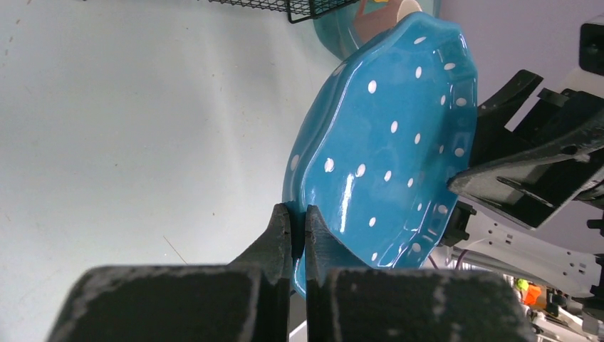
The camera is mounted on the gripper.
The surface at <28, 45> and the plate @ <388, 135>: distance?
1: 297 mm 2: 597 mm 3: 73 mm 4: 148 mm
1
Which one's further back, the surface at <366, 53> or the surface at <467, 62>?
1: the surface at <366, 53> 2: the surface at <467, 62>
2
depth of the surface at <28, 45>
1: 250 mm 2: 151 mm
1
The plate @ <388, 135> or the surface at <209, 90>, farther from camera?
1: the surface at <209, 90> 2: the plate @ <388, 135>
1
Would you say the surface at <309, 83> or the surface at <100, 227> is farther from the camera?
1: the surface at <309, 83> 2: the surface at <100, 227>
1
